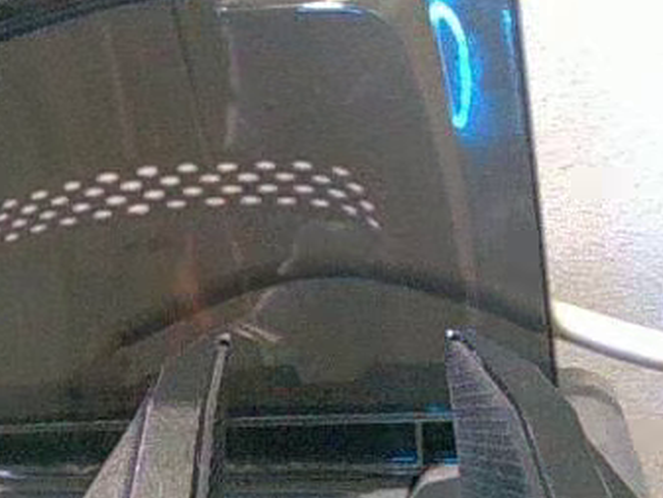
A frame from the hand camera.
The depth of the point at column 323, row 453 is four hundred twenty-eight millimetres.
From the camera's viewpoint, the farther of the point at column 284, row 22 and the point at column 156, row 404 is the point at column 284, row 22.
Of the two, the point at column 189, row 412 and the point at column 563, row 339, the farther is the point at column 563, row 339.
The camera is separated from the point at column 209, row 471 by seventy-nine millimetres.
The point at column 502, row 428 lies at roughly ninety-one millimetres from the camera.
